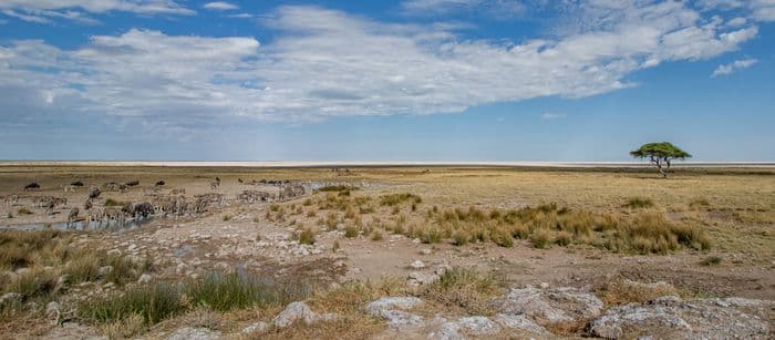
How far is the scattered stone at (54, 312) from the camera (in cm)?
739.6
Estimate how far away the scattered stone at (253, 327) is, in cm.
597.1
